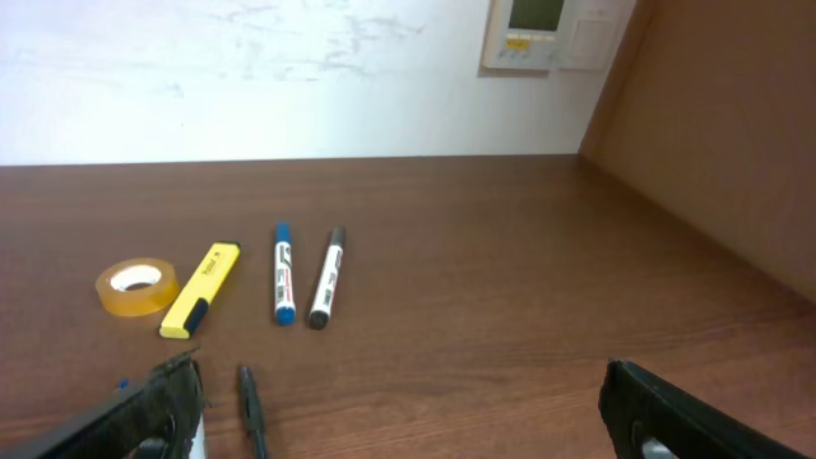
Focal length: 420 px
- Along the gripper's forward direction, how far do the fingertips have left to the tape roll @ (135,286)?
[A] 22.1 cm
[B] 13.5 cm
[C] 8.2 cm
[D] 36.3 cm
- A
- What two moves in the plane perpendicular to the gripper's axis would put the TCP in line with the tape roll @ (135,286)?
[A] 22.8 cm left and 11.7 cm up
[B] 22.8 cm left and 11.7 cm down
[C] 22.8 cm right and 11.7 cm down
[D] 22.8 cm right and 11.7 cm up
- B
